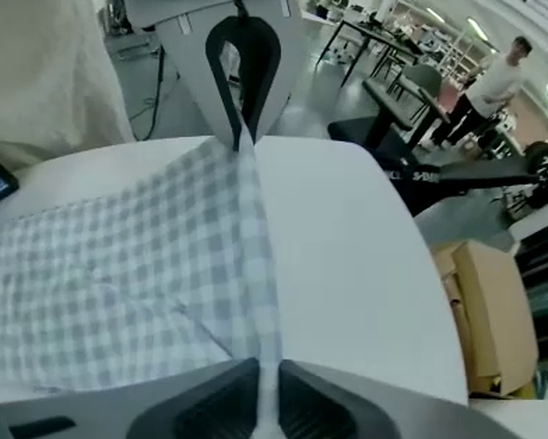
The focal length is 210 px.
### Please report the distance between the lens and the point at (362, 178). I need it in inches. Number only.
14.7

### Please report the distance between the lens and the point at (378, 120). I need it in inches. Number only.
29.0

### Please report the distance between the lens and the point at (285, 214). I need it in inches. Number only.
11.1

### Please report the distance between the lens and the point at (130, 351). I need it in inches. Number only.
5.4

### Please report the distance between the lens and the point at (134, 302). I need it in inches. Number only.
6.7

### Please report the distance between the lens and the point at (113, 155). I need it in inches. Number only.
10.4

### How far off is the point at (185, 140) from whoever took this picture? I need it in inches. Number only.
12.2

